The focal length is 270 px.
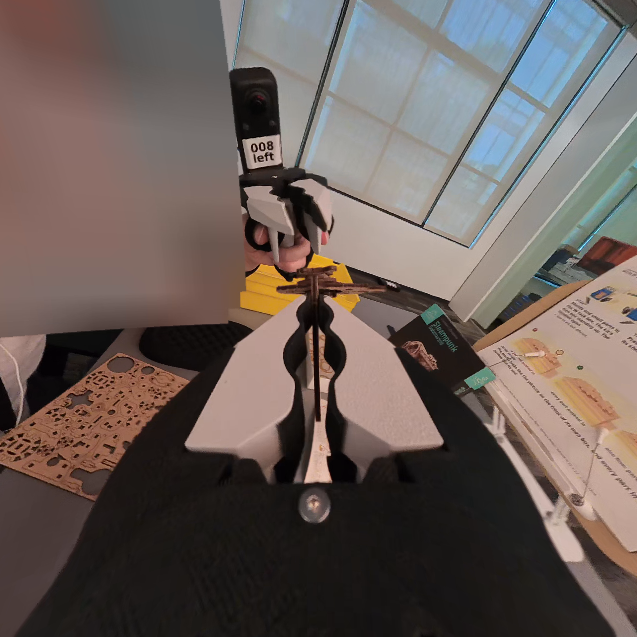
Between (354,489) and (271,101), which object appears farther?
(271,101)

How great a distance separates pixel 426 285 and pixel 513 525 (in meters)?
3.719

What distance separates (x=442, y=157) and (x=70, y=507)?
344.7 centimetres

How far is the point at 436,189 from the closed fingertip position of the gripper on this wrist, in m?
3.348

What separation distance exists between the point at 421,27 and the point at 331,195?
144.4 centimetres

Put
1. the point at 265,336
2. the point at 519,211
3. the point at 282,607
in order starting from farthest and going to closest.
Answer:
the point at 519,211 > the point at 265,336 > the point at 282,607

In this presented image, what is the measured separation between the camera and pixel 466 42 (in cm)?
227.4

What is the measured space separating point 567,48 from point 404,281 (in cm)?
244.2

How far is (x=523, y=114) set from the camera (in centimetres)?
260.2

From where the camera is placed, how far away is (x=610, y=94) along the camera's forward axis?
8.086ft

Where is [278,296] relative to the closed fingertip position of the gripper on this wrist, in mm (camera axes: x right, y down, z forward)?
(-85, -35, 431)

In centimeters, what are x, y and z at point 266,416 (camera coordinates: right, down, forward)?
(-1.4, 2.6, 7.1)

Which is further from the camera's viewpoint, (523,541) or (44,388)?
(44,388)

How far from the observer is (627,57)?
2.368 m

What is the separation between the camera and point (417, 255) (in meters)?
3.238

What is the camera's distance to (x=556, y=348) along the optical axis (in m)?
0.408

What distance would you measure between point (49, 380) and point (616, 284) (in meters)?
0.902

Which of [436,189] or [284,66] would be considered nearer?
[284,66]

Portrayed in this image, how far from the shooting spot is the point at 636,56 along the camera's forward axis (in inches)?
92.87

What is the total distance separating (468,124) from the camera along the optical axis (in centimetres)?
260.8

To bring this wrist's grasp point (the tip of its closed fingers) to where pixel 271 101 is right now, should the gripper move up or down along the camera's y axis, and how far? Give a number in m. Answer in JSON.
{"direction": "up", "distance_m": 0.189}

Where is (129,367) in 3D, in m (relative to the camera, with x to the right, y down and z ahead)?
(-0.272, 0.070, 0.384)

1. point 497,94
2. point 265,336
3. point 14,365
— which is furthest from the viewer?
point 497,94

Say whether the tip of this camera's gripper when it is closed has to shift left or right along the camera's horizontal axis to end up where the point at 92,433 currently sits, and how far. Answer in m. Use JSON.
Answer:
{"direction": "left", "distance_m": 0.253}

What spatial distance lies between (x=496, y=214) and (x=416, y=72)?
1.674 metres

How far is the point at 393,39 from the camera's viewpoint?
7.293ft

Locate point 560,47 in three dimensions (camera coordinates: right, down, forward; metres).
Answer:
(2.133, -2.381, 2.352)
